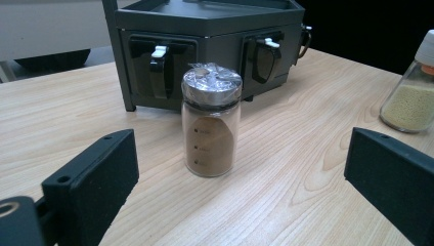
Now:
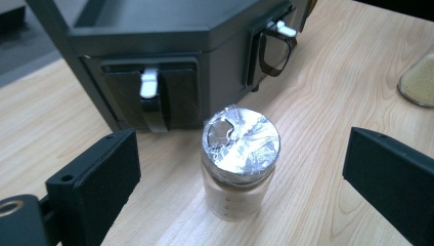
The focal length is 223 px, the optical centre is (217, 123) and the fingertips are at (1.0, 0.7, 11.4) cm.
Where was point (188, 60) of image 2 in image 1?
[191, 41]
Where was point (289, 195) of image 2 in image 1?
[259, 169]
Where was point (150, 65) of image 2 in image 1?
[164, 40]
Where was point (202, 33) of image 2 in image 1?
[201, 20]
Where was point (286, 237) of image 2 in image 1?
[247, 196]
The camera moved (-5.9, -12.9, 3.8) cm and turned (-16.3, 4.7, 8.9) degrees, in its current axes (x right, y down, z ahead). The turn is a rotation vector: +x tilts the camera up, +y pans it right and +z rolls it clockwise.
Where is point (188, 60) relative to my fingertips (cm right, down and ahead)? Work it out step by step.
Same point in image 1: (191, 41)
Lens distortion: small
With the camera's turn undone = (191, 41) rotated by (16.3, -4.7, -8.9) degrees = (146, -36)
Parallax in y = -36 - 60 = -96 px
Pixels from centre = -36 - 123 = -159 px
Depth = (focal length · move down - pixels from centre · move ahead) / parallax = (223 · (-12.9) - (-159) · 3.8) / (-96) = (-2876.7 - (-604.2)) / (-96) = -2272.5 / (-96) = 23.7 cm
Right of the camera = (x - centre x) · depth / focal length = (188 - 217) · 23.7 / 223 = -3.1 cm
Down from the camera = (y - centre y) · depth / focal length = (60 - 123) · 23.7 / 223 = -6.7 cm
From the fingertips = (right, down, depth) - fingertips = (-3.1, -6.7, 23.7) - (1.0, 0.7, 11.4) = (-4.1, -7.4, 12.3) cm
Would closing now pinch that exact spot? no
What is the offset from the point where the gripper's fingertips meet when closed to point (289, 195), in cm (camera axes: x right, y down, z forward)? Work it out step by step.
Same point in image 1: (259, 169)
Lens distortion: small
With the camera's turn undone = (259, 169) rotated by (16.3, -4.7, -8.9) degrees = (241, 99)
Parallax in y = 99 - 195 = -96 px
Pixels from centre = 99 - 123 = -24 px
Depth = (focal length · move down - pixels from centre · move ahead) / parallax = (223 · (-12.9) - (-24) · 3.8) / (-96) = (-2876.7 - (-91.2)) / (-96) = -2785.5 / (-96) = 29.0 cm
Right of the camera = (x - centre x) · depth / focal length = (289 - 217) · 29.0 / 223 = 9.4 cm
Down from the camera = (y - centre y) · depth / focal length = (195 - 123) · 29.0 / 223 = 9.4 cm
From the fingertips = (right, down, depth) - fingertips = (9.4, 9.4, 29.0) - (1.0, 0.7, 11.4) = (8.4, 8.7, 17.6) cm
Would closing now pinch that exact spot? no
